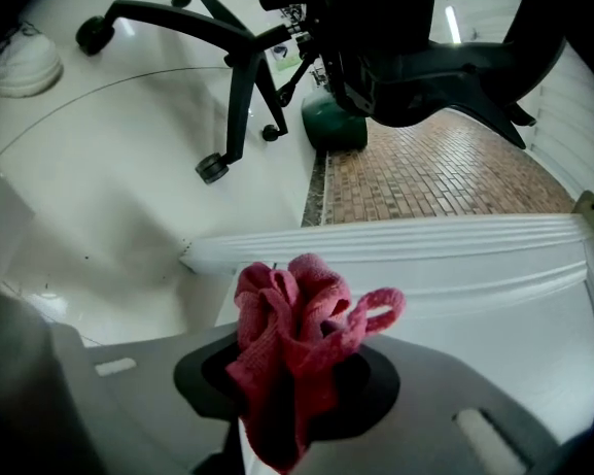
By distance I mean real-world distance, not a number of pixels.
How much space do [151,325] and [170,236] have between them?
159 millimetres

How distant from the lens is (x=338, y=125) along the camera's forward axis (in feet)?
3.84

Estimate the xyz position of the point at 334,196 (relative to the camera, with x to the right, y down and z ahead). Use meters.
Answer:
(0.243, -0.270, 0.992)

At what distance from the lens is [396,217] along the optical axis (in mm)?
713

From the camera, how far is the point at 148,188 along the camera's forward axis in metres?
0.20

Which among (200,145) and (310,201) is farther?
(310,201)

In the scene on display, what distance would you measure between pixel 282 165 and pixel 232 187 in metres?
0.41

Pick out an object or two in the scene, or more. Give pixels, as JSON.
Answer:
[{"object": "crumpled pink cloth", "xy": [302, 306]}]

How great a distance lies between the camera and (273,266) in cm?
16.3

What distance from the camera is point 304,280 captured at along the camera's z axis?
10.1 centimetres

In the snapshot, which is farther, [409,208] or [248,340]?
[409,208]

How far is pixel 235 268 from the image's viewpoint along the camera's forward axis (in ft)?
0.64

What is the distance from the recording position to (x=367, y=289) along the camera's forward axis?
116 mm

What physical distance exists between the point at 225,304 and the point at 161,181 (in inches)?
10.01

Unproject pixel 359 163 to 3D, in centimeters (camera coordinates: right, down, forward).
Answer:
(52.3, -61.5, 118.6)

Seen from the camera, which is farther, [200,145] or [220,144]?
[220,144]

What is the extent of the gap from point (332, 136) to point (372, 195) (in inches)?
31.44

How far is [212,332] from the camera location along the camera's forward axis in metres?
0.07
